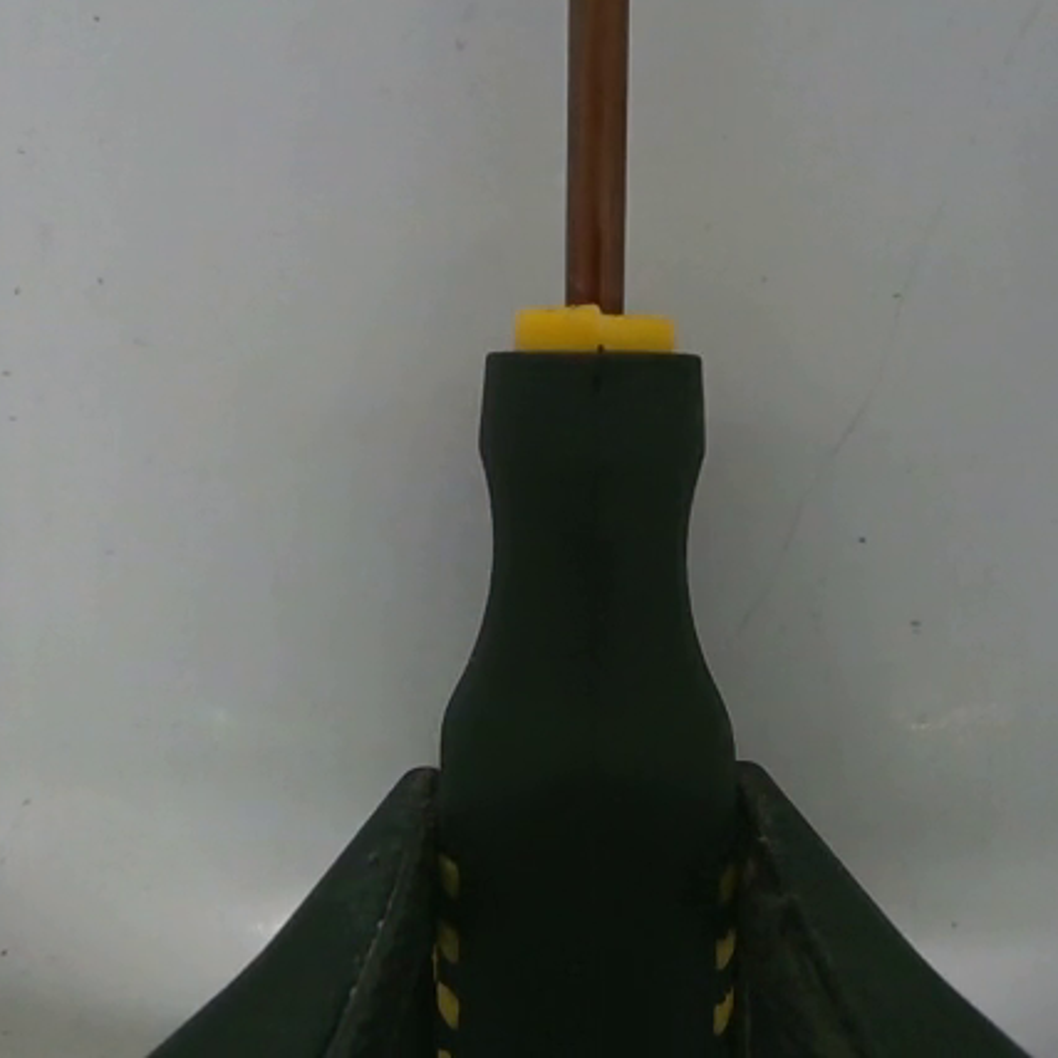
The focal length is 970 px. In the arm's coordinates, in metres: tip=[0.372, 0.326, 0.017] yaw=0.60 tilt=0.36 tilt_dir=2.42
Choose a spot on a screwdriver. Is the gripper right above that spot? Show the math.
Screwdriver: at (593, 588)
Going straight down, the gripper lands at: (584, 818)
Offset right in the image ≈ 0.003 m
Offset up in the image ≈ 0.027 m
Image right, in the arm's axes = (cos(yaw), sin(yaw)) = (cos(0.60), sin(0.60)) = (0.825, 0.565)
Image up, in the arm's axes = (-sin(yaw), cos(yaw)) = (-0.565, 0.825)
Move = offset right × image right + offset up × image up = 0.003 × (0.825, 0.565) + 0.027 × (-0.565, 0.825) = (-0.013, 0.024) m
Goal = tip + move = (0.372, 0.326) + (-0.013, 0.024) = (0.359, 0.350) m
Distance to move = √((-0.013)² + 0.024²) = 0.027 m
Lined up (within 0.02 m)? 0.027 ≥ 0.02, so no
